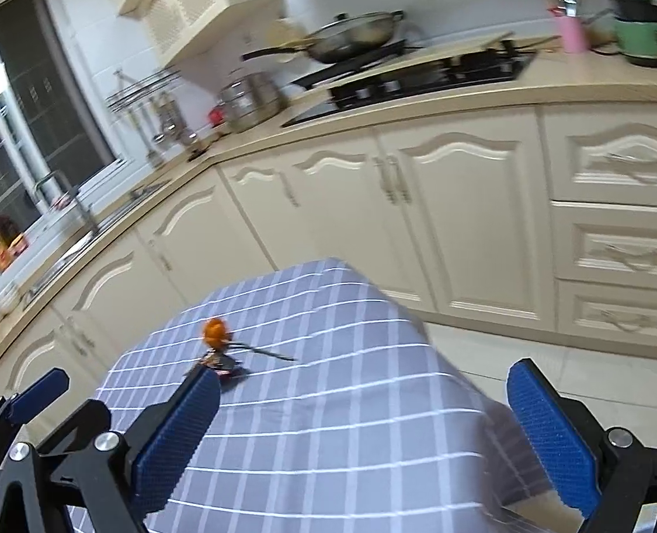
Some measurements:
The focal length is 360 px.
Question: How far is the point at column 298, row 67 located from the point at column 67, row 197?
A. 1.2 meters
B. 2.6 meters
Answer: A

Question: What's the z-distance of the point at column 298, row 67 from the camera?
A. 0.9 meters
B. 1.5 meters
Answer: B

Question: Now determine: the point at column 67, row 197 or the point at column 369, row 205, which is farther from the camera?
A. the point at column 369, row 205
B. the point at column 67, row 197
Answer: B

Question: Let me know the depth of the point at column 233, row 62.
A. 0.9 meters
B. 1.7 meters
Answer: B

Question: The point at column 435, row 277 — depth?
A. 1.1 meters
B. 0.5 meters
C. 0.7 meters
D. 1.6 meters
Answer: A

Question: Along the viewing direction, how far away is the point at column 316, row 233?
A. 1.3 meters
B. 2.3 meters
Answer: A

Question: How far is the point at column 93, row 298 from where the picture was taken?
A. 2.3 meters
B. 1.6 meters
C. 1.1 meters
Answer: C

